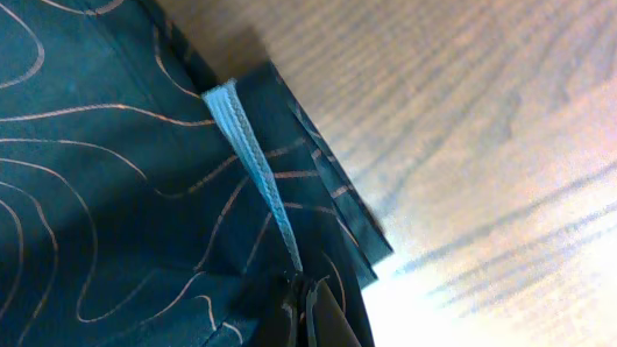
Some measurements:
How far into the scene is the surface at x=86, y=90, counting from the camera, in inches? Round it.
Roughly 6 inches from the viewpoint.
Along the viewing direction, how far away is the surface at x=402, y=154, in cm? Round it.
The surface at x=402, y=154 sits about 19 centimetres away.
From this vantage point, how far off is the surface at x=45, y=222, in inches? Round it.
About 6 inches.
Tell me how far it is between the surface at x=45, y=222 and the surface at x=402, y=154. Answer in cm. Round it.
~17 centimetres
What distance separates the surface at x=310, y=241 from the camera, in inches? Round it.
Close to 7 inches.
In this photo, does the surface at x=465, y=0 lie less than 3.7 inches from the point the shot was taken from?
no
